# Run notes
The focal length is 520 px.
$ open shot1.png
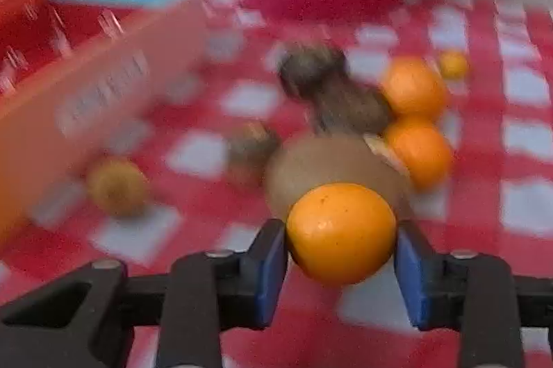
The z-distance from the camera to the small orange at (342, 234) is 12.3 cm.
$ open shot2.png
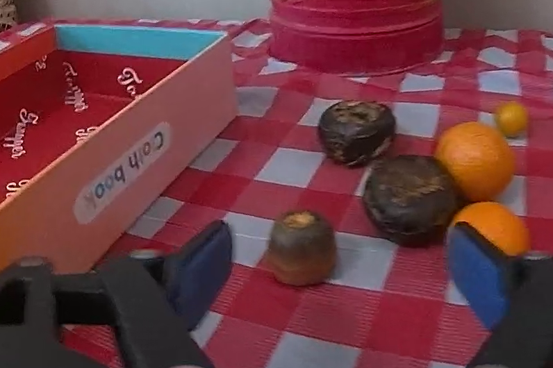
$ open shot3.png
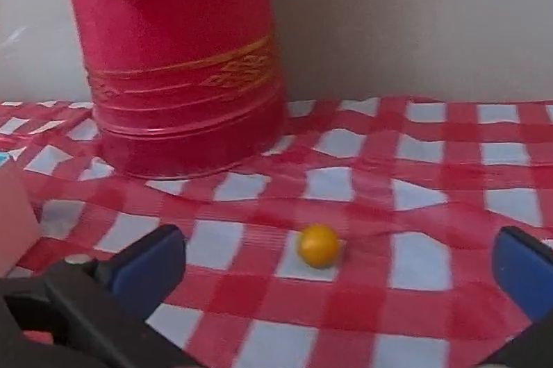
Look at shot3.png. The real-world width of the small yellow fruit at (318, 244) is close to 2.3 cm.
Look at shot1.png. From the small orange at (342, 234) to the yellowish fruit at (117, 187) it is 13.0 cm.
